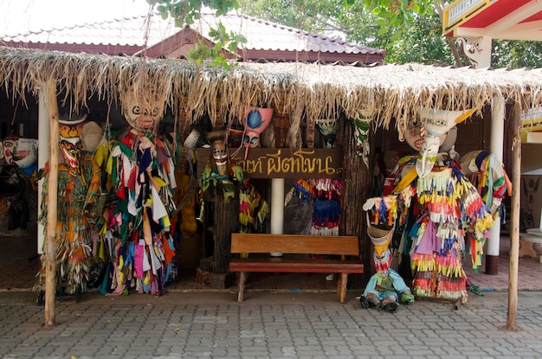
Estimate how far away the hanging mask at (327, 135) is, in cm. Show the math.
Endpoints: (326, 119), (326, 148)
True size ≈ 34.2 cm
Apparent size = 148 − 119 = 29 px
Focal length ≈ 480 px
Distance from the camera = focal length × true size ÷ apparent size = 480 × 34.2 ÷ 29 = 566.1 cm
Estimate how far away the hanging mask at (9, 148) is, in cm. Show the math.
Endpoints: (9, 135), (7, 163)
True size ≈ 37.5 cm
Apparent size = √((9 − 7)² + (163 − 135)²) = 28 px
Distance from the camera = focal length × true size ÷ apparent size = 480 × 37.5 ÷ 28 = 642.9 cm
